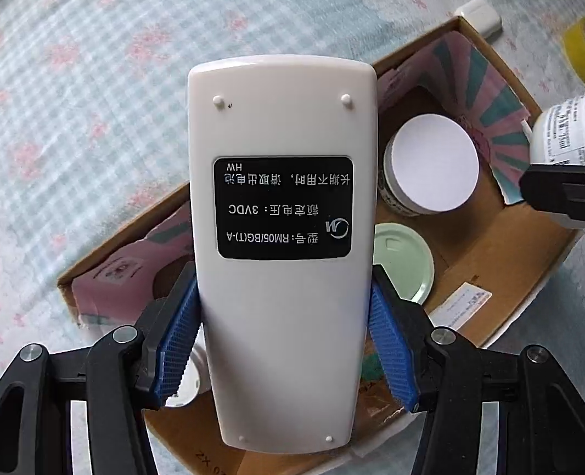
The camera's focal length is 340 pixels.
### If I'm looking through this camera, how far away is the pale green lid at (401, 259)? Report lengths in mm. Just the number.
226

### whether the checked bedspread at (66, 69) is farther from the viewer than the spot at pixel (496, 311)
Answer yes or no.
Yes

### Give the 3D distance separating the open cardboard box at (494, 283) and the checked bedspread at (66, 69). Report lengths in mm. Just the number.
423

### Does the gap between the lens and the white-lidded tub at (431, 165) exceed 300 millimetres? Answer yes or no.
No

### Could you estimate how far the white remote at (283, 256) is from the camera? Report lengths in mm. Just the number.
100

